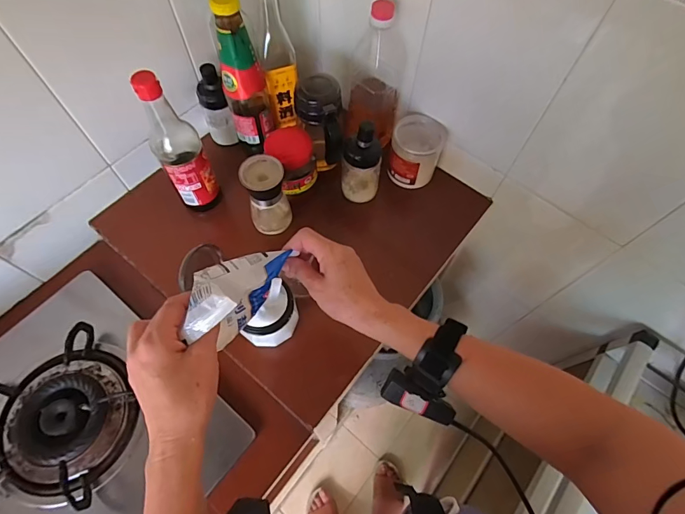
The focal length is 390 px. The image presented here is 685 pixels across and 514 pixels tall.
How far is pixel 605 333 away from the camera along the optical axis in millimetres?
747

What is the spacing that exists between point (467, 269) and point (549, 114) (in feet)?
1.20

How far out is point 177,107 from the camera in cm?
66.0

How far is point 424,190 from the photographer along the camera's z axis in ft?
2.46

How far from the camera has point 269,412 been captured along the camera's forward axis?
22.63 inches

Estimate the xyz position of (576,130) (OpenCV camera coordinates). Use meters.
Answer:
(0.437, -0.237, 0.727)

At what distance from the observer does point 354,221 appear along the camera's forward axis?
82.6 cm

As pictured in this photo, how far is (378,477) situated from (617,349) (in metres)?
0.81

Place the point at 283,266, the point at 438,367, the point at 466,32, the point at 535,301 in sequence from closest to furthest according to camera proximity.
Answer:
1. the point at 438,367
2. the point at 283,266
3. the point at 466,32
4. the point at 535,301

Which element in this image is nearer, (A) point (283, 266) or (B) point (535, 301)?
(A) point (283, 266)

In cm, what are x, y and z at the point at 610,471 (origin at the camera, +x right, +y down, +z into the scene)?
(18.9, 15.1, 27.4)

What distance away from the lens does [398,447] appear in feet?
4.10

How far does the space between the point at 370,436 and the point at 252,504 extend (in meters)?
1.06

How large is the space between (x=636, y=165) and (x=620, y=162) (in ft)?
0.11

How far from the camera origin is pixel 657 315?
2.171ft

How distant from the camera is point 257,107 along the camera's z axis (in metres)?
0.63

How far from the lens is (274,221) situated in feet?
2.10

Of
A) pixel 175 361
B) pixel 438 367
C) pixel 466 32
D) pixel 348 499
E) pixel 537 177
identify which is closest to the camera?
pixel 175 361

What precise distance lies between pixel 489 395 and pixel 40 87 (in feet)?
2.06

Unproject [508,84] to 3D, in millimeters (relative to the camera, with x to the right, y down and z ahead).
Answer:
(227, -236, 533)

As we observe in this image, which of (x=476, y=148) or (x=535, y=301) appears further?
(x=535, y=301)

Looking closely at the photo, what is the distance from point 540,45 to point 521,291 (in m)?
0.68

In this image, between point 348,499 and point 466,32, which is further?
point 348,499
